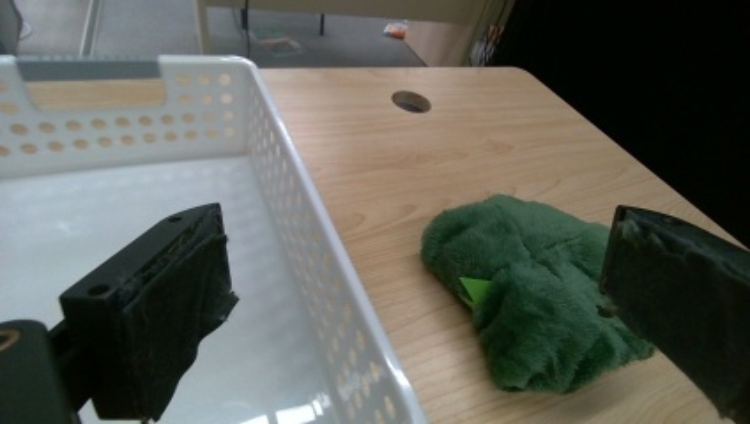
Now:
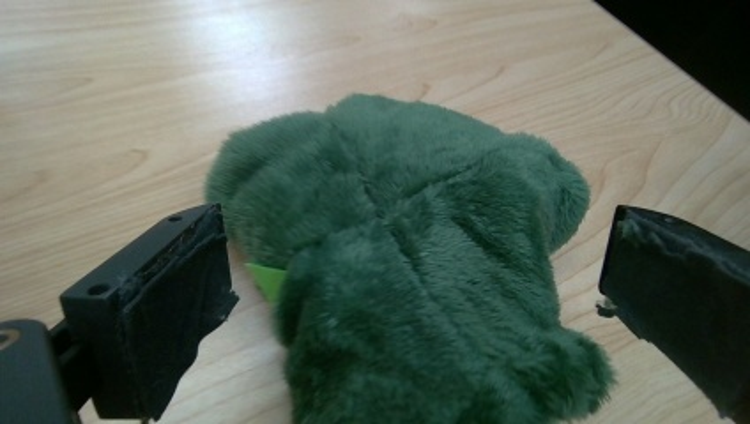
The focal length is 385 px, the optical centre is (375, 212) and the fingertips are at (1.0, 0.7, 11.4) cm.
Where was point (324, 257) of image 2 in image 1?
[513, 273]
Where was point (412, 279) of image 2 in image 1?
[562, 284]
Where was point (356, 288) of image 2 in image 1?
[534, 288]
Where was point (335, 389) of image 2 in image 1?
[529, 333]
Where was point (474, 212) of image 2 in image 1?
[582, 259]
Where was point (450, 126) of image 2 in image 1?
[559, 216]
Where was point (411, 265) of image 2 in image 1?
[559, 279]
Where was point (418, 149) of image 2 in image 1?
[547, 226]
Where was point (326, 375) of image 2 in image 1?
[522, 328]
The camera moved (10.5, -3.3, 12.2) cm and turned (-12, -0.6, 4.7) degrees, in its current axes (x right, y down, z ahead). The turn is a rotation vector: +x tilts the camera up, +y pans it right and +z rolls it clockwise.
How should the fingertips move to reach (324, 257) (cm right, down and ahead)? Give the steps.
In image 1: (513, 273)
Lens distortion: small
Corrected for the turn = (513, 273) rotated by (12, 0.6, -4.7) degrees = (518, 180)
Parallax in x = 518 - 324 = 194 px
Pixels from centre = 518 - 375 = 143 px
Depth = (focal length × move right - pixels from centre × move ahead) / parallax = (385 × 10.5 - 143 × 12.2) / 194 = (4042.5 - 1744.6) / 194 = 2297.9 / 194 = 11.8 cm
Right of the camera = (x - centre x) × depth / focal length = (324 - 375) × 11.8 / 385 = -1.6 cm
Down from the camera = (y - centre y) × depth / focal length = (257 - 212) × 11.8 / 385 = 1.4 cm
From the fingertips = (right, down, depth) - fingertips = (-1.6, 1.4, 11.8) - (1.0, 0.7, 11.4) = (-2.6, 0.7, 0.4) cm
Between the fingers? maybe
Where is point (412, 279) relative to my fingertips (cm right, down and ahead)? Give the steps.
In image 1: (562, 284)
Lens distortion: small
Corrected for the turn = (562, 284) rotated by (12, 0.6, -4.7) degrees = (567, 187)
Parallax in x = 567 - 412 = 155 px
Pixels from centre = 567 - 375 = 192 px
Depth = (focal length × move right - pixels from centre × move ahead) / parallax = (385 × 10.5 - 192 × 12.2) / 155 = (4042.5 - 2342.4) / 155 = 1700.1 / 155 = 11.0 cm
Right of the camera = (x - centre x) × depth / focal length = (412 - 375) × 11.0 / 385 = 1.1 cm
Down from the camera = (y - centre y) × depth / focal length = (279 - 212) × 11.0 / 385 = 1.9 cm
From the fingertips = (right, down, depth) - fingertips = (1.1, 1.9, 11.0) - (1.0, 0.7, 11.4) = (0.1, 1.2, -0.4) cm
Between the fingers? maybe
